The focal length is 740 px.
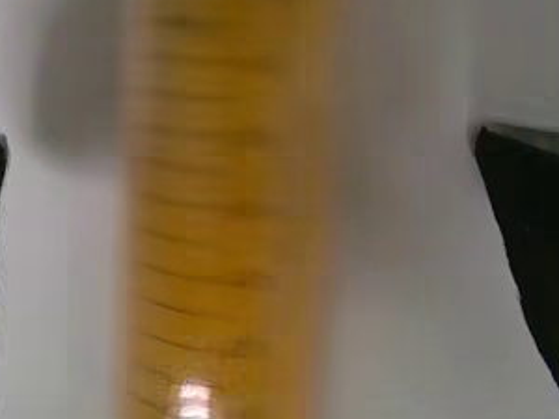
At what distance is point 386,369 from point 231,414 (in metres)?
0.02

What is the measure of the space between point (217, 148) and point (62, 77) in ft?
0.12

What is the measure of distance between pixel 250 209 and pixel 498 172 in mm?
34

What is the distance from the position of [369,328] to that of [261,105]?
0.119ft

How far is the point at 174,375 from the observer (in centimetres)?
9.7

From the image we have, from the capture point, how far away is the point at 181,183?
0.09 meters

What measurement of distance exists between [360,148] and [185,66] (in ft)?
0.09

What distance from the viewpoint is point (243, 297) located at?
9.6 cm

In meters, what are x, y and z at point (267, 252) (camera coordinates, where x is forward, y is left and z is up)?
(0.095, 0.002, -0.005)

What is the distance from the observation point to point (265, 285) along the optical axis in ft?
0.32

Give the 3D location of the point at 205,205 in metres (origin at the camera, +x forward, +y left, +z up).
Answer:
(0.093, 0.009, 0.001)

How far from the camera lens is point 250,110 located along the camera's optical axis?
0.294 ft

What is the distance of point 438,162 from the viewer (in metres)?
0.10

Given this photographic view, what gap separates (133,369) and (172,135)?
0.03 m

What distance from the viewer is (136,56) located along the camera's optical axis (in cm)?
9.4

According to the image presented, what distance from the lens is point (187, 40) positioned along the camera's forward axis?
0.09m

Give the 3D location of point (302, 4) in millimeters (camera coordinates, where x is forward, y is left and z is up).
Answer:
(89, -3, 25)

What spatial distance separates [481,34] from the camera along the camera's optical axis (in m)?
0.10
